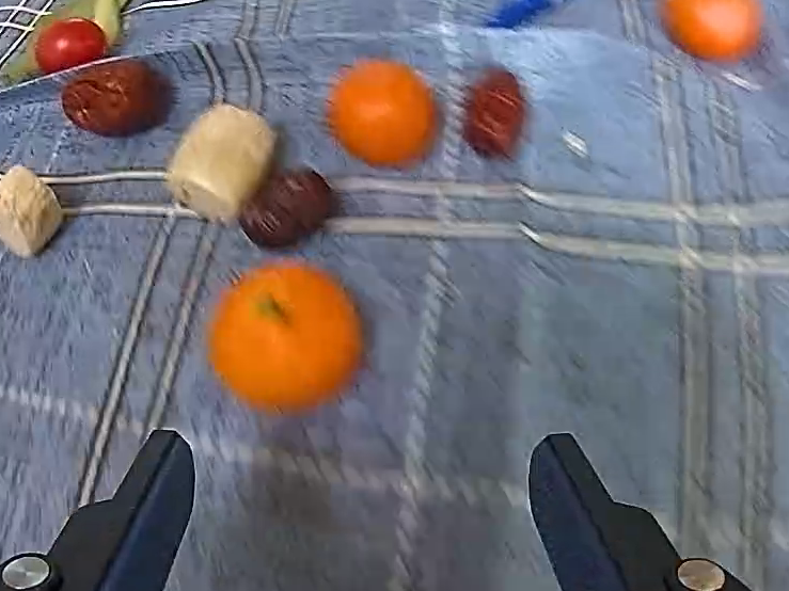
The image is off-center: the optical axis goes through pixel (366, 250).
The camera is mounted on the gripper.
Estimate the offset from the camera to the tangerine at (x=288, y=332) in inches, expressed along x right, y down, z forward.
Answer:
(-0.6, 0.5, 5.6)
